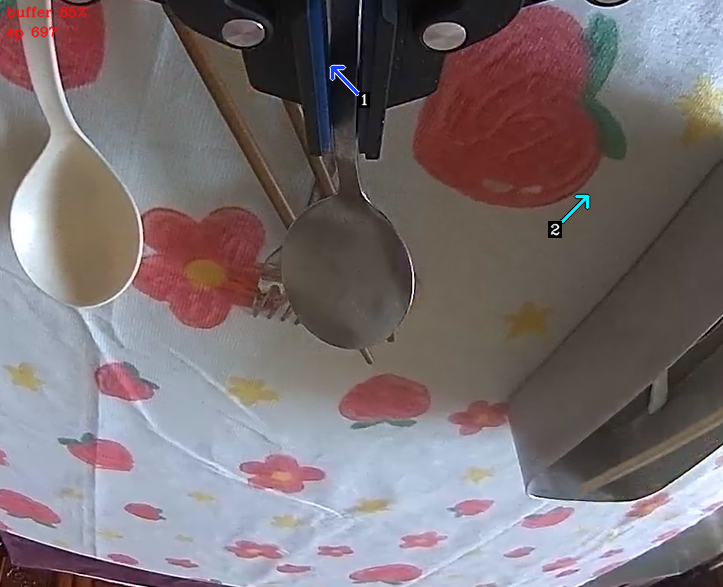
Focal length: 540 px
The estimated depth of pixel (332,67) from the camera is 102 millimeters.
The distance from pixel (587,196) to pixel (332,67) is 138 millimeters.
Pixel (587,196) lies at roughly 199 millimeters from the camera.
